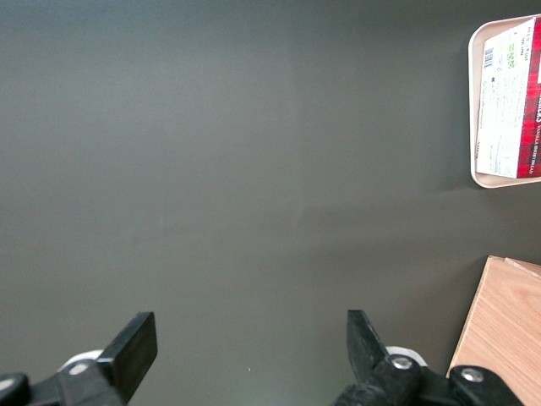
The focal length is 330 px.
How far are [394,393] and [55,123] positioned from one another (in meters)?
0.638

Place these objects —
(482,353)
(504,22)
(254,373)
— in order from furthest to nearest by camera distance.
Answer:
(254,373) → (482,353) → (504,22)

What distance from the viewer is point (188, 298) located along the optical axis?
2.001ft

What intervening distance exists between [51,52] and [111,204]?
0.843ft

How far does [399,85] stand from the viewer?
53.0cm

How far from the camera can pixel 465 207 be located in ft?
1.866

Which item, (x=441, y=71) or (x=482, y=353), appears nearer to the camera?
(x=441, y=71)

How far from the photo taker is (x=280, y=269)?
0.597 meters

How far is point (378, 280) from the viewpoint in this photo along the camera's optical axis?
0.600 metres

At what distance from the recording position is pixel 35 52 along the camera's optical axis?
522mm

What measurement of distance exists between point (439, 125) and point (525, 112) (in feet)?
0.413

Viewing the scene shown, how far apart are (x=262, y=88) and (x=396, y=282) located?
41.9cm

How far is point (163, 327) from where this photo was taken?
0.621m

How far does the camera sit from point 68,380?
0.298ft

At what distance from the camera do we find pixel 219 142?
0.551 metres

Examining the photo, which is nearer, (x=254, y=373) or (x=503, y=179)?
(x=503, y=179)

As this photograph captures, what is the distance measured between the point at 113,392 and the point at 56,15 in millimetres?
628

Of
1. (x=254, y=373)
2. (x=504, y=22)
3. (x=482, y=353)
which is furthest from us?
(x=254, y=373)

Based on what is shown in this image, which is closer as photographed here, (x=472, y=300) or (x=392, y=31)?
(x=392, y=31)

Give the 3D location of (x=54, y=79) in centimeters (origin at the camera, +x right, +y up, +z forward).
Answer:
(-35.5, 20.9, 53.0)

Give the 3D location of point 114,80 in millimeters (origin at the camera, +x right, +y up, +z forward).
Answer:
(-257, 206, 530)

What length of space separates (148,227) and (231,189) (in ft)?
0.540

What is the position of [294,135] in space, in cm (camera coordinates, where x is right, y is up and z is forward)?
(3.6, 11.9, 54.7)
